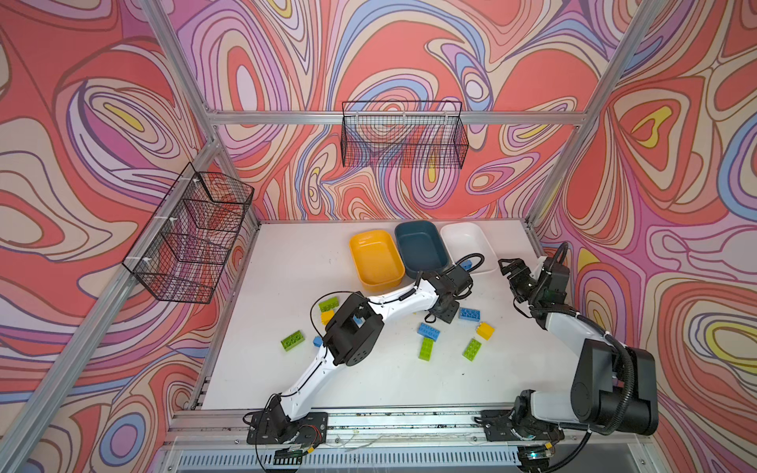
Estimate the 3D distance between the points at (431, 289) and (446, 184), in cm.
62.8
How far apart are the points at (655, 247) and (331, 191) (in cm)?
101.8
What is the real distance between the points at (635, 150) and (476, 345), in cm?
68.7
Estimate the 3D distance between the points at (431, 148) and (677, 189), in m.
0.670
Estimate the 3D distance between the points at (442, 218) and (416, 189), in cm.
19.9
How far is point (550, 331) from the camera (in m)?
0.638
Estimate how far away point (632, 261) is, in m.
0.770
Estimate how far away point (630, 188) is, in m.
0.782
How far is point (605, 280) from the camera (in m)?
0.864
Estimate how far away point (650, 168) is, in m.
0.719
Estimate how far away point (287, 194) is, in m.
1.179
